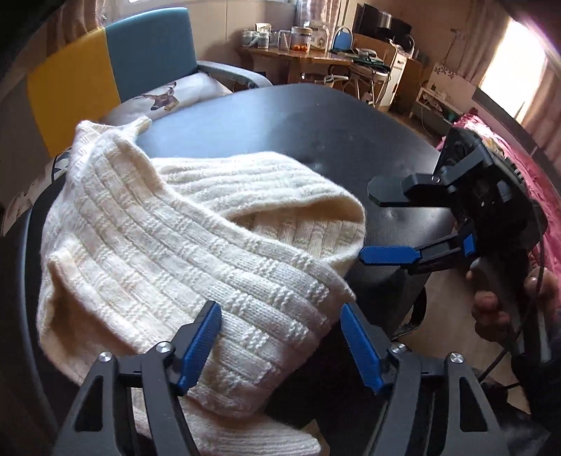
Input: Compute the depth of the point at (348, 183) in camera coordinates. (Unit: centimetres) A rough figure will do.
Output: Somewhere near 28 cm.
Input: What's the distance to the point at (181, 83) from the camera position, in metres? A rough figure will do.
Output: Looks like 0.59 m.
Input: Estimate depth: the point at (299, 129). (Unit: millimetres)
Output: About 349 mm.
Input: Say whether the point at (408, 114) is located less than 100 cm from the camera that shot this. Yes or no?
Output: no
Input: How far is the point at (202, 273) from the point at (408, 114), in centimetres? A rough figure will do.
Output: My estimate is 271 cm.
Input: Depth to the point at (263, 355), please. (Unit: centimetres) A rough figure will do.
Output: Approximately 11 cm.
